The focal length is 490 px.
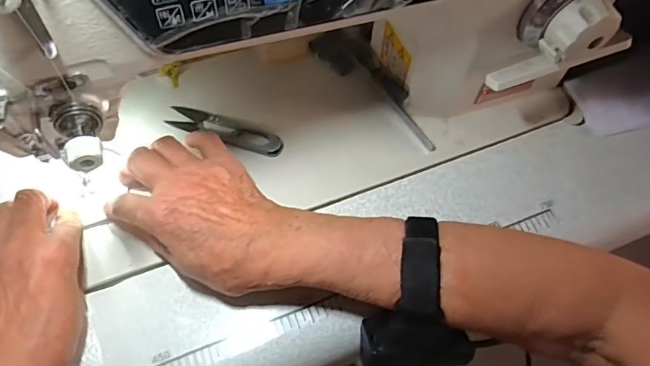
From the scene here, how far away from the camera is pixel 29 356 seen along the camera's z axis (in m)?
0.266

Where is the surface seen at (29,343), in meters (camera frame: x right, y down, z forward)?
(-0.162, 0.088, 0.268)

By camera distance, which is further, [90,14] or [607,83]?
[607,83]

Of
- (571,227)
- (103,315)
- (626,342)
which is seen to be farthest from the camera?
(571,227)

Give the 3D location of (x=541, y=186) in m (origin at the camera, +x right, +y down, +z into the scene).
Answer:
(0.171, 0.002, 0.384)

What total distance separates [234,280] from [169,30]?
151 millimetres

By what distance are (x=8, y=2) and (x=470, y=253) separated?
0.252m

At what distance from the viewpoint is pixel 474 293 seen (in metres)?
0.283

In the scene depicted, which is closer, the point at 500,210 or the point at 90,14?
the point at 90,14

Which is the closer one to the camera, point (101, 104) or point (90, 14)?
point (90, 14)

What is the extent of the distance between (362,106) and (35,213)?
249mm

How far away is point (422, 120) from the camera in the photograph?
41.0cm

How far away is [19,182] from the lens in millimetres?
350

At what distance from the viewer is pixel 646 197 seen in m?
0.388

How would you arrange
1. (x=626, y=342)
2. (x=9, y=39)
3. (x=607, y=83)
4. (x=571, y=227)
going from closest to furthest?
(x=9, y=39), (x=626, y=342), (x=571, y=227), (x=607, y=83)

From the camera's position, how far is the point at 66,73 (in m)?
0.238

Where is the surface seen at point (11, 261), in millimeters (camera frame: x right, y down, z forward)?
(-180, 45, 280)

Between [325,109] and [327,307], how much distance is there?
0.540 ft

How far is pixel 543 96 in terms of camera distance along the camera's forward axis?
1.412ft

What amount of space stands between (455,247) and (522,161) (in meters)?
0.145

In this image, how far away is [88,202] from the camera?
0.361m

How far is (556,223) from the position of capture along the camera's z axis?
36.8cm

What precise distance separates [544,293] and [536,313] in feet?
0.043
